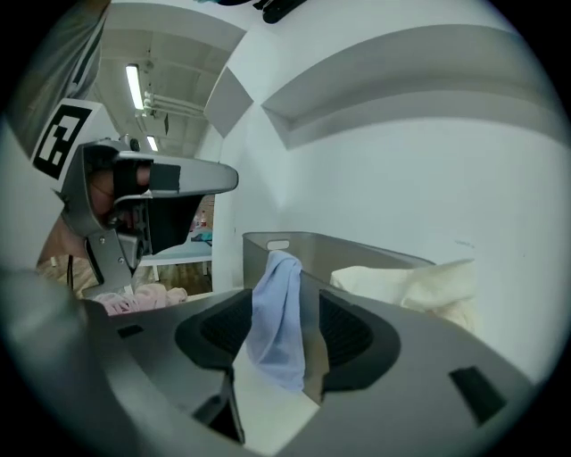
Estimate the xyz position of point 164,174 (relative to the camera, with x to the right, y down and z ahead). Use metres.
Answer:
(-0.088, -0.039, 0.075)

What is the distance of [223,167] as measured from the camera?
11.1cm

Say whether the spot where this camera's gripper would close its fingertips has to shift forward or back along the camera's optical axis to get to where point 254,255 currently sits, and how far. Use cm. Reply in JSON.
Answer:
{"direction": "forward", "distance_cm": 12.5}

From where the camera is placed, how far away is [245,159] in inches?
16.98

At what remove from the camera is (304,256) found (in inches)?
16.84

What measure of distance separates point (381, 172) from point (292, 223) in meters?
0.340

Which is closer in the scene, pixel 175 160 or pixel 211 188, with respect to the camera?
pixel 175 160

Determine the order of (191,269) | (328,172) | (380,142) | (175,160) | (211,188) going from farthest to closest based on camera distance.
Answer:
(191,269), (328,172), (380,142), (211,188), (175,160)

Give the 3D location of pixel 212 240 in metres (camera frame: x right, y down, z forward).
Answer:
(-0.432, 0.076, 0.747)

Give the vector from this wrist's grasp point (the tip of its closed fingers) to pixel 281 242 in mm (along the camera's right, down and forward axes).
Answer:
(-3, -12, 274)

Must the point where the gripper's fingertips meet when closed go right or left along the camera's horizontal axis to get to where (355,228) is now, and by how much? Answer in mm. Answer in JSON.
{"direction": "right", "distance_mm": 195}

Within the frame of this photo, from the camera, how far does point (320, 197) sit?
42.1 centimetres

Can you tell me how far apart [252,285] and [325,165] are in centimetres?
40.2

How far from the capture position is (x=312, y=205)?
1.458 ft

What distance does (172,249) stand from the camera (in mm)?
748

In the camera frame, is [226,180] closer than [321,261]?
Yes

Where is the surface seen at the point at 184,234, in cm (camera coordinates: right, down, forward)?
(-11.7, 0.8, 13.5)

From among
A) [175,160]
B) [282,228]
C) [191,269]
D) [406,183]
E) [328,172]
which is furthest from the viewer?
[191,269]

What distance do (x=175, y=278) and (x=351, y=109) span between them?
96.58 inches

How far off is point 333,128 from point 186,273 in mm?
2423

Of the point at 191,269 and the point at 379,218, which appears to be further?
the point at 191,269

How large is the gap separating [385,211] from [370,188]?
0.227 feet

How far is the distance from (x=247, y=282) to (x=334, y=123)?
0.533 metres

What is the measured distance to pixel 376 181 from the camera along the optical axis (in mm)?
291

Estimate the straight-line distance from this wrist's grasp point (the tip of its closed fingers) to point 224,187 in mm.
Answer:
103

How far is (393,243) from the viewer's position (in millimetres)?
263

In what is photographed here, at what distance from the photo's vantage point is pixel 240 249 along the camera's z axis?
18.41 inches
